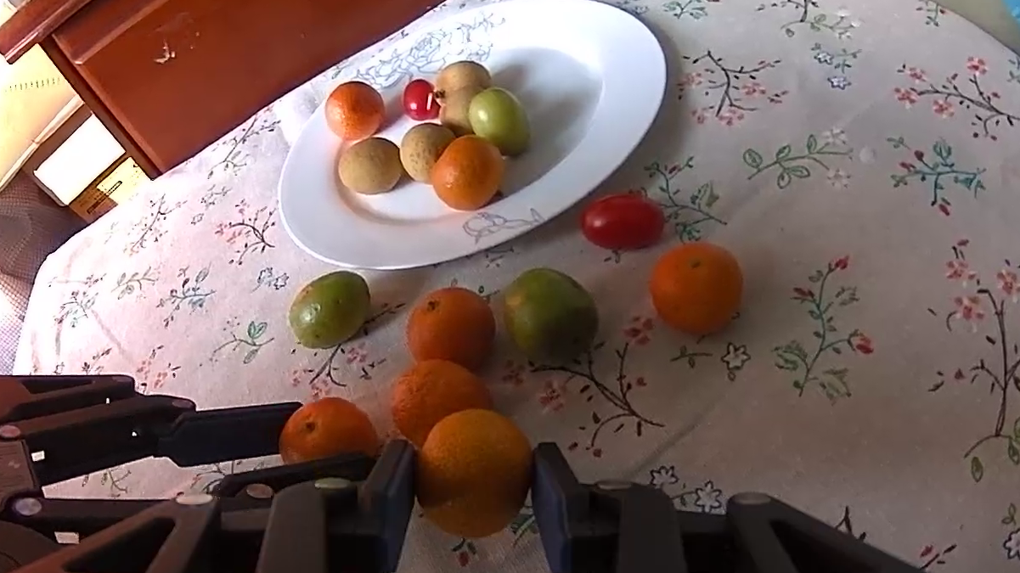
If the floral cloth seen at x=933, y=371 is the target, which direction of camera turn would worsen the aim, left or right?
left
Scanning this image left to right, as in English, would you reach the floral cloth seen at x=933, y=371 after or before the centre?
after
